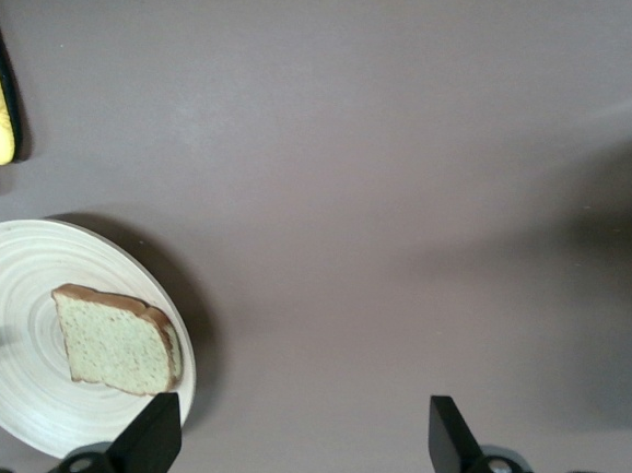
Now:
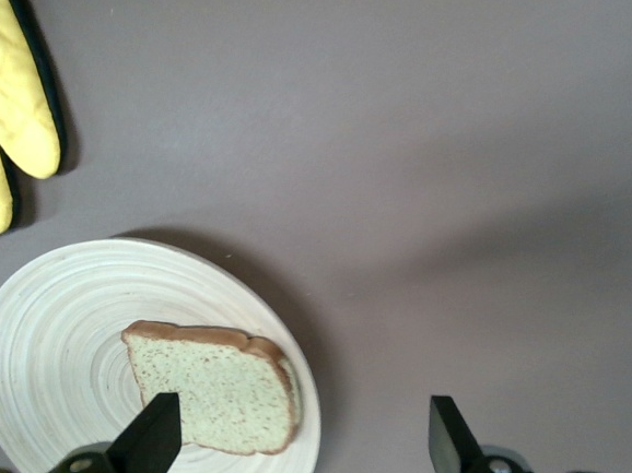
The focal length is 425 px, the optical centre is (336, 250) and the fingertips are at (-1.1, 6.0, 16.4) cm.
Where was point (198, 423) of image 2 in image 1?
[105, 367]
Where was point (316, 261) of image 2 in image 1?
[206, 255]
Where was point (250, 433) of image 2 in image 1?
[142, 379]
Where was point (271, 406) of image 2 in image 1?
[156, 360]
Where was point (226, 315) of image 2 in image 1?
[132, 287]
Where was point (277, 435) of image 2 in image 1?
[160, 382]
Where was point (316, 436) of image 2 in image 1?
[191, 387]
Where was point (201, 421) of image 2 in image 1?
[107, 365]
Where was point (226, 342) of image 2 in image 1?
[126, 308]
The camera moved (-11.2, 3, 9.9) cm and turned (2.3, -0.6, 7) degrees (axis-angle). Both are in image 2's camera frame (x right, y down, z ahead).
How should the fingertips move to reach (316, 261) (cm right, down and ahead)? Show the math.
Same point in image 1: (206, 255)
Lens distortion: small
With the camera's turn undone = (206, 255) rotated by (-2.3, 0.6, -7) degrees = (213, 288)
Disparity in x = 213 − 316 = -103 px
Pixels from centre = 213 − 336 = -123 px
Depth = (focal length × move right − pixels from centre × move ahead) / disparity = (425 × (-11.2) − (-123) × 9.9) / (-103) = (-4760 − (-1217.7)) / (-103) = -3542.3 / (-103) = 34.4 cm
Right of the camera = (x − centre x) × depth / focal length = (316 − 336) × 34.4 / 425 = -1.6 cm
Down from the camera = (y − centre y) × depth / focal length = (261 − 250) × 34.4 / 425 = 0.9 cm
Offset = (right, down, depth) − fingertips = (-1.6, 0.9, 34.4) − (-1.1, 6.0, 16.4) = (-0.5, -5.1, 18.0) cm
If I closed now, would that point be between the fingertips? no
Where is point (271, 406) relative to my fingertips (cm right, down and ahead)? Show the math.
Same point in image 1: (156, 360)
Lens distortion: small
With the camera's turn undone = (156, 360) rotated by (-2.3, 0.6, -7) degrees = (175, 399)
Disparity in x = 175 − 271 = -96 px
Pixels from centre = 175 − 336 = -161 px
Depth = (focal length × move right − pixels from centre × move ahead) / disparity = (425 × (-11.2) − (-161) × 9.9) / (-96) = (-4760 − (-1593.9)) / (-96) = -3166.1 / (-96) = 33.0 cm
Right of the camera = (x − centre x) × depth / focal length = (271 − 336) × 33.0 / 425 = -5.0 cm
Down from the camera = (y − centre y) × depth / focal length = (406 − 250) × 33.0 / 425 = 12.1 cm
Offset = (right, down, depth) − fingertips = (-5.0, 12.1, 33.0) − (-1.1, 6.0, 16.4) = (-3.9, 6.1, 16.6) cm
If I closed now, would that point be between the fingertips? no
